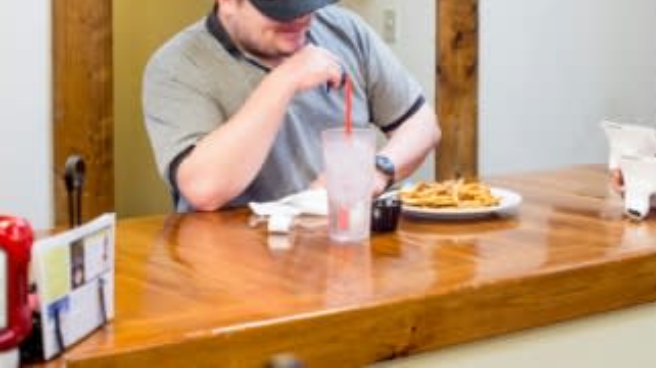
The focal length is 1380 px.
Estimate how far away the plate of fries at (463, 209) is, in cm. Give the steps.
Opposite edges: (401, 200), (522, 200)
True size: about 20.5 cm
Size in pixels = 522 - 401 = 121 px
Depth = focal length * true size / size in pixels = 1380 * 20.5 / 121 = 233.8 cm
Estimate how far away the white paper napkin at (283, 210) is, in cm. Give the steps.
Opposite edges: (251, 222), (327, 204)
True size: about 13.1 cm
Size in pixels = sqrt((327 - 251)^2 + (222 - 204)^2) = 78 px
Depth = focal length * true size / size in pixels = 1380 * 13.1 / 78 = 231.8 cm
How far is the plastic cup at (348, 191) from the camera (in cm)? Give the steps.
Opposite edges: (348, 130), (350, 242)
True size: about 17.1 cm
Size in pixels = sqrt((350 - 348)^2 + (242 - 130)^2) = 112 px
Depth = focal length * true size / size in pixels = 1380 * 17.1 / 112 = 210.7 cm
